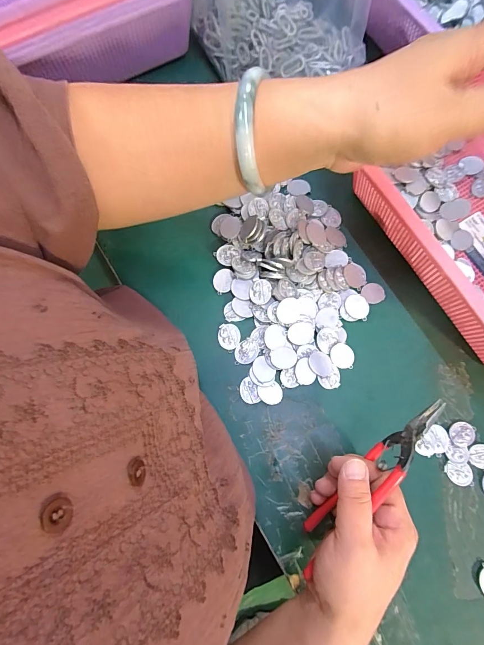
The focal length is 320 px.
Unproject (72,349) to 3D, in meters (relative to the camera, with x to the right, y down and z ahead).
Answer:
(-0.084, 0.014, 0.164)

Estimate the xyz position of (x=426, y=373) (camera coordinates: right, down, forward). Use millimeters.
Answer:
(182, 51, 301)

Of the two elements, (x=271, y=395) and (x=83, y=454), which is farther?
(x=271, y=395)

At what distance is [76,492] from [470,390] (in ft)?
1.091

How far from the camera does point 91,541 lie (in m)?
0.137

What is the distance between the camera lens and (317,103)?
17.2 centimetres

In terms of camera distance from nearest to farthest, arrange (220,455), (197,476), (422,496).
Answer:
(197,476), (220,455), (422,496)

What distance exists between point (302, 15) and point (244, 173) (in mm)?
342

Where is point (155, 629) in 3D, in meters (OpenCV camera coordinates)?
(-0.036, 0.130, 0.131)

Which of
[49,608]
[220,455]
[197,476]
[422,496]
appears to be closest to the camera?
[49,608]

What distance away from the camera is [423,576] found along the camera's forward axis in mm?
255

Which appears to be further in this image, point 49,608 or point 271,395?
point 271,395

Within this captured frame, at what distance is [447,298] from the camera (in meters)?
0.301

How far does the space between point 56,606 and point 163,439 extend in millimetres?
80

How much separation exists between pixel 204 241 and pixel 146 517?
0.845ft

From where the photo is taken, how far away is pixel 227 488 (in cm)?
22.2

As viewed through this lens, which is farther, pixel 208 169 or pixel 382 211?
pixel 382 211

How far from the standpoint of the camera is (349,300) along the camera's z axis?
1.032ft

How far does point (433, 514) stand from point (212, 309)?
0.276m

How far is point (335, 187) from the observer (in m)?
0.375

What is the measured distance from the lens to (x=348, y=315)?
31.3 cm

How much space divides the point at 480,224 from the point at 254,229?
9.62 inches

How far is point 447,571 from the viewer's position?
25.5cm
